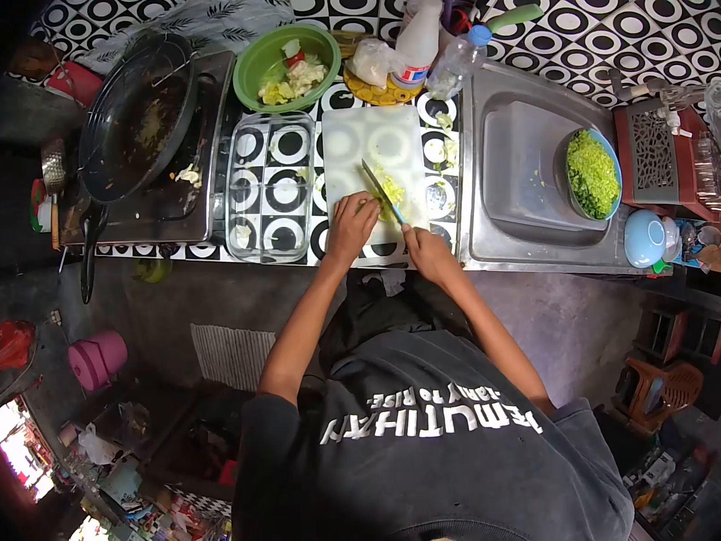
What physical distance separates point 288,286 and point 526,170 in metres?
1.165

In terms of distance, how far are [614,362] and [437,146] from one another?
8.599 ft

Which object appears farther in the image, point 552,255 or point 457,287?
point 552,255

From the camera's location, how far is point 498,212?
578 millimetres

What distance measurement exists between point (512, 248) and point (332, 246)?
1.272 ft

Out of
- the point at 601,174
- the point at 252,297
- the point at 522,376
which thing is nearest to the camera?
the point at 522,376

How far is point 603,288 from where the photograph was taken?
1464mm

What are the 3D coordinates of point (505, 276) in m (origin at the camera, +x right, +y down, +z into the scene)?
(0.808, 0.041, 1.401)

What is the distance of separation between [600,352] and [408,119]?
2.349 meters

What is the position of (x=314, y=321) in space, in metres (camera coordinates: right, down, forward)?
(-0.073, 0.080, 0.426)

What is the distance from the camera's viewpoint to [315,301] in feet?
1.430

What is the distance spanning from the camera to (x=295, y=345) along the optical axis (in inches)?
15.28

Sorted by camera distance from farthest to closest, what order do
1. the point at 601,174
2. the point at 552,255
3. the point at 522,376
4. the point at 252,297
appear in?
the point at 252,297 > the point at 552,255 > the point at 601,174 > the point at 522,376

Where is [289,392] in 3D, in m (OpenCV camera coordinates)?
(-0.102, 0.170, 0.355)

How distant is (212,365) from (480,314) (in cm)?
159.8

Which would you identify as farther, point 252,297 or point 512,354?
point 252,297

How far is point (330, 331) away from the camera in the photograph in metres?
0.573

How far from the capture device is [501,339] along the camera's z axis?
1.164 feet

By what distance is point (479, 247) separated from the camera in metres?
0.554

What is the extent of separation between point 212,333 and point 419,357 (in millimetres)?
1451

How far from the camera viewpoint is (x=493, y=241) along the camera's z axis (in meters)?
0.547

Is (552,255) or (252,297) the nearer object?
(552,255)

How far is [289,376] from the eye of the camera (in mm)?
369
